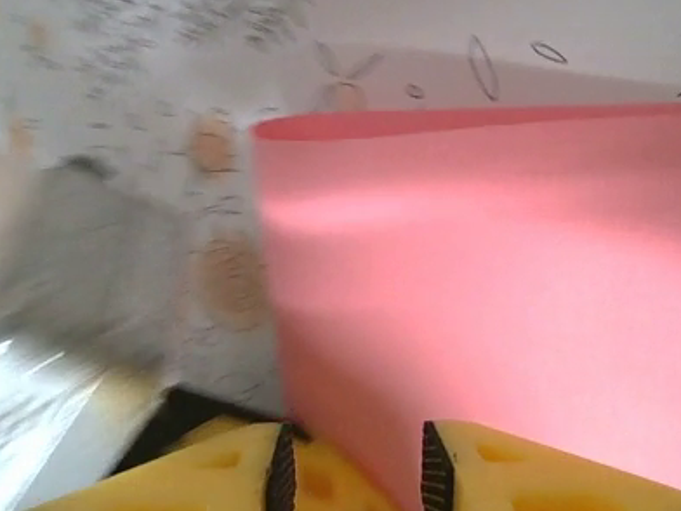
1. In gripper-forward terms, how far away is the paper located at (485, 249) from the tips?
Around 0.050 metres to go.
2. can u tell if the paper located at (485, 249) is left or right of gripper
Right, that's it.
